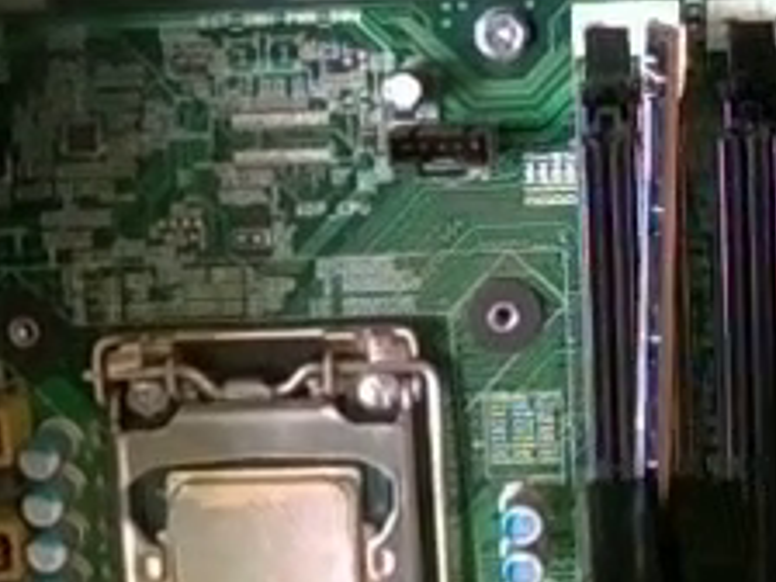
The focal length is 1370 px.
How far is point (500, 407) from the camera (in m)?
0.213
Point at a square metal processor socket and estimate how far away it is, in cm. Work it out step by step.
Position in the image: (265, 545)
Edge pixels: (171, 573), (364, 553)
Size in pixels = sqrt((364 - 171)**2 + (573 - 553)**2) = 194 px
True size ~ 3.0 cm
Distance from the camera = focal length * true size / size in pixels = 1370 * 3.0 / 194 = 21.2 cm
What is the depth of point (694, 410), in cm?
20.5
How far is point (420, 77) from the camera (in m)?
0.209
